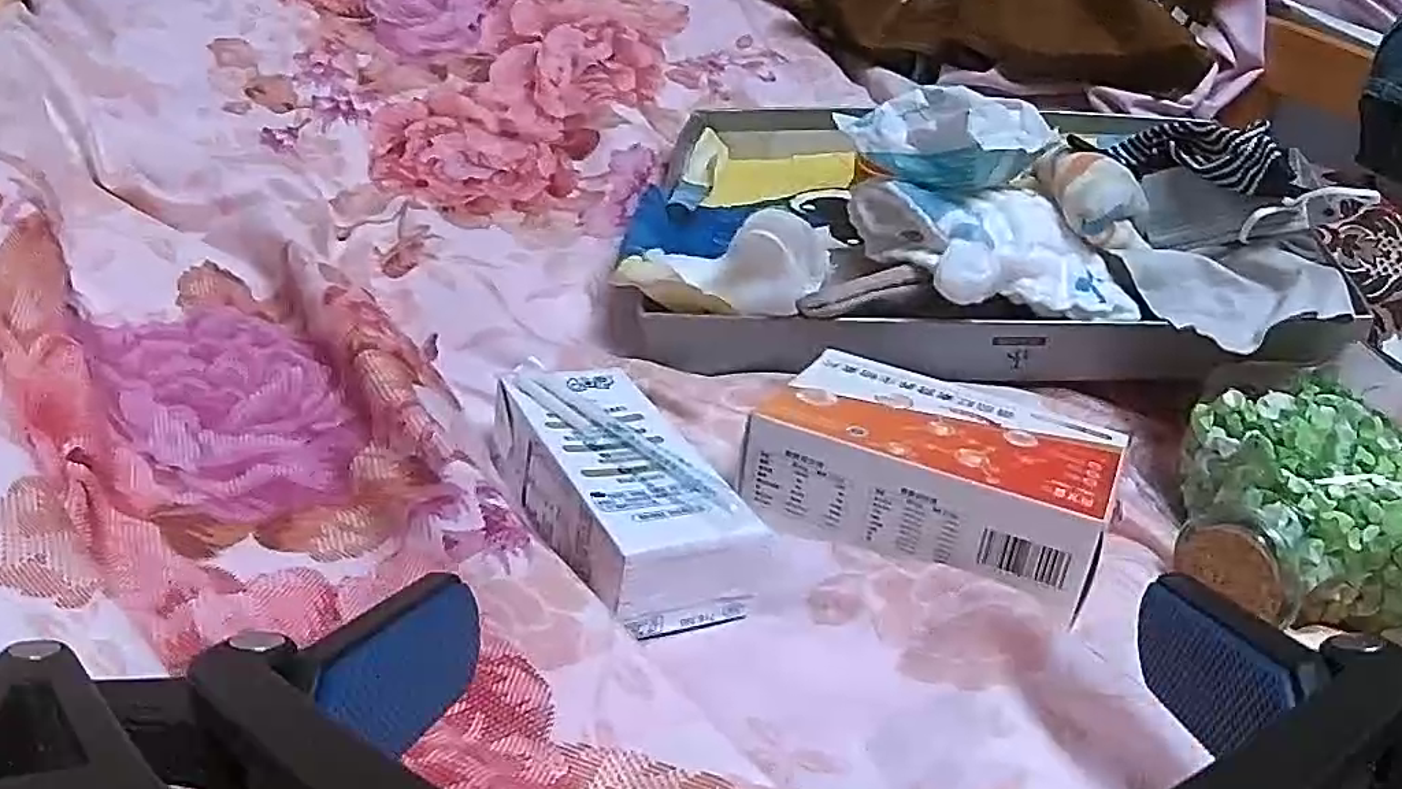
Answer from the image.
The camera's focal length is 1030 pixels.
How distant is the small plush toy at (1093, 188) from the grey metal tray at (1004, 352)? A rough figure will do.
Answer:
about 9cm
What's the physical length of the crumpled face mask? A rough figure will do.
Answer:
about 10cm
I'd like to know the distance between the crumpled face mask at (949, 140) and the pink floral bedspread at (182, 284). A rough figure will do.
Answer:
about 35cm
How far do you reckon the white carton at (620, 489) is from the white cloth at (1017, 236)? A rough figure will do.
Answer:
about 22cm
